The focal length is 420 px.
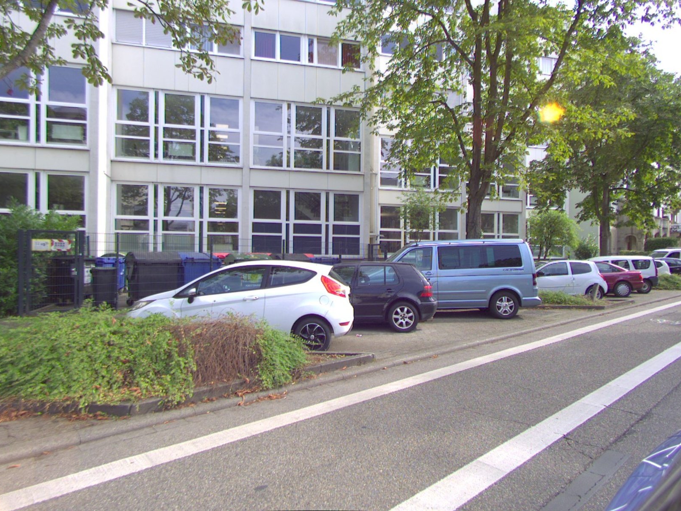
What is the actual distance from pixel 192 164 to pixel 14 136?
6.40 meters

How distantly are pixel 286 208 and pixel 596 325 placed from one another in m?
16.1

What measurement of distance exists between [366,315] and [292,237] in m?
10.2

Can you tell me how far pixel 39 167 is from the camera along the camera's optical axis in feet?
46.5

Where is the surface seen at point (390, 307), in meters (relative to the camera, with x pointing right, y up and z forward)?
(1.04, -1.04, 8.97)

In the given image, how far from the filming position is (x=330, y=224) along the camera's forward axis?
745 inches

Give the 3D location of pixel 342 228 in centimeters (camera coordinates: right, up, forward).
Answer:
(7, 116, 1911)

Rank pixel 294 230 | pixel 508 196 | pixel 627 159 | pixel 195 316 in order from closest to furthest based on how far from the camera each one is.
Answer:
1. pixel 195 316
2. pixel 294 230
3. pixel 627 159
4. pixel 508 196

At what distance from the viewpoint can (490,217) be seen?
31661 mm

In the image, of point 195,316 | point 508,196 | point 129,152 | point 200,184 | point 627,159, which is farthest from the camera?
point 508,196

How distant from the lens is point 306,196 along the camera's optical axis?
2306 cm

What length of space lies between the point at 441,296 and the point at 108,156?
13.5m

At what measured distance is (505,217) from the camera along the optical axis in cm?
2791

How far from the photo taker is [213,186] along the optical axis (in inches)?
689

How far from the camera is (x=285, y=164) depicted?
60.1 feet

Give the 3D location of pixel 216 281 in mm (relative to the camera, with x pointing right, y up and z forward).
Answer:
(-2417, -485, 8060)

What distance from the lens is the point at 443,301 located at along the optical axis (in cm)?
1085

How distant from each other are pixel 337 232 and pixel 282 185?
317 cm

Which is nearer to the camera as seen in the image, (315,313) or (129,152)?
(315,313)

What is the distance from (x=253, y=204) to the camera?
59.0ft

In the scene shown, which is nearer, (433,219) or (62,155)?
(62,155)

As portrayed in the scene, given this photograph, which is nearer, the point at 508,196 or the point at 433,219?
the point at 433,219

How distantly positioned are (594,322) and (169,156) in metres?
15.8
